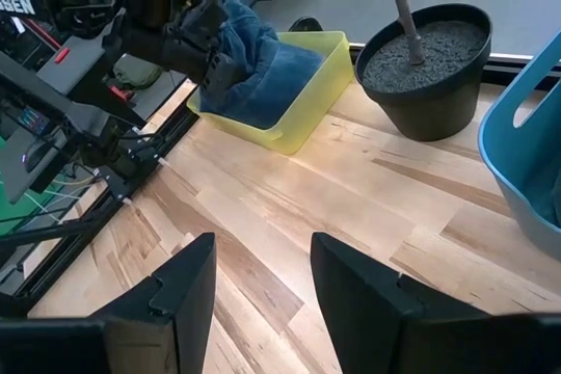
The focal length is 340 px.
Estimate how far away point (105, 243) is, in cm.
65.4
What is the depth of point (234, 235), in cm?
47.1
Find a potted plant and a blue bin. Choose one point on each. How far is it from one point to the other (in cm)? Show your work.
Potted plant: at (423, 58), depth: about 33.1 cm
Blue bin: at (519, 150), depth: about 26.2 cm
Offset in the image plane: about 10.5 cm
Depth offset = 33.1 - 26.2 = 6.9 cm
Distance = sqrt(offset in the image plane^2 + depth offset^2) = sqrt(10.5^2 + 6.9^2) = 12.6 cm
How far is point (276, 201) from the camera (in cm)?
46.0
